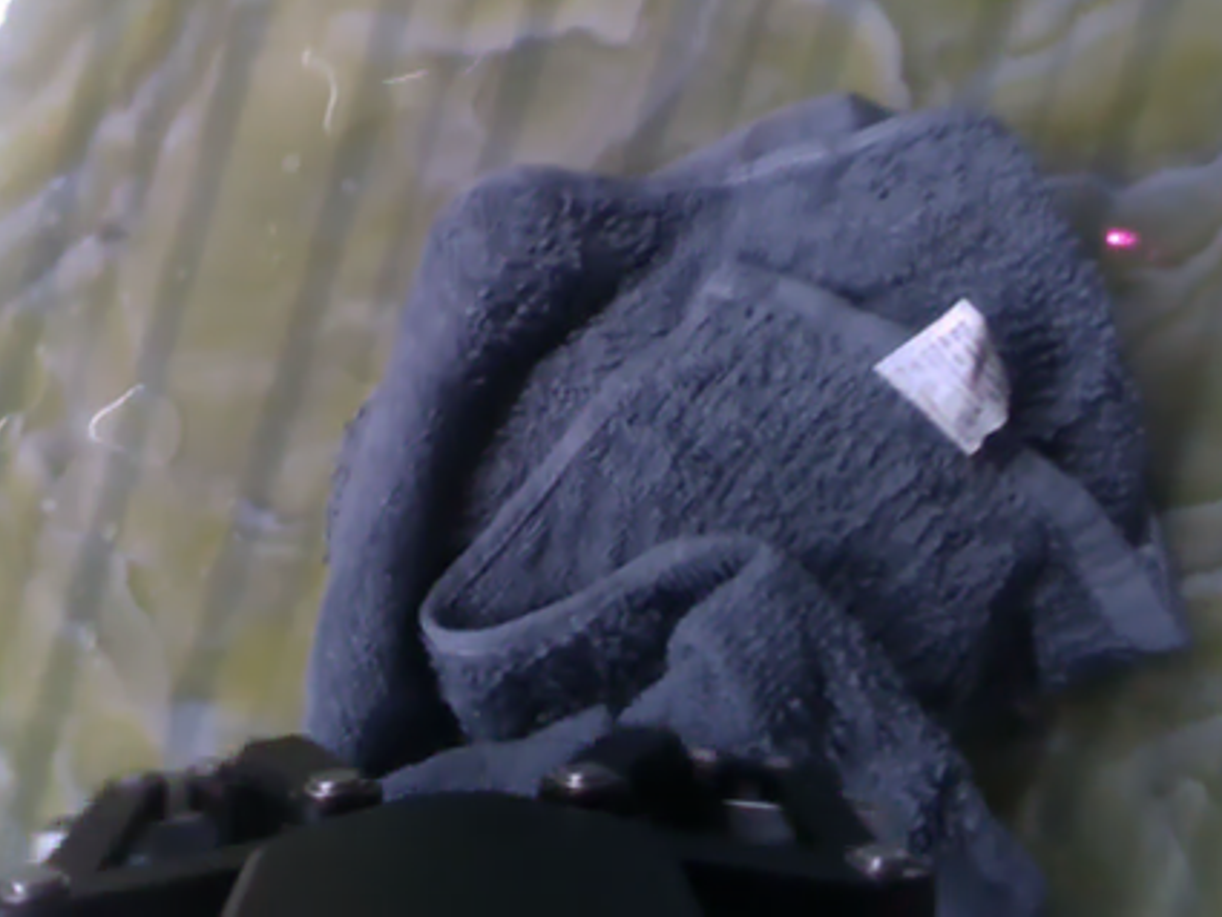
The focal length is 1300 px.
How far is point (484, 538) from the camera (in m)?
0.309
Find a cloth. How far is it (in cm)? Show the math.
Location: (668, 533)
Opposite edges: (377, 385), (1166, 559)
Span in pixels = √((1166 − 377)² + (559 − 385)²) = 808 px
Real span ≈ 21.2 cm
Distance from the camera = focal length × real span ÷ span in pixels = 1300 × 21.2 ÷ 808 = 34.1 cm
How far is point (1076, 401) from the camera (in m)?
0.323
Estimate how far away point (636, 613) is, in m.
0.287
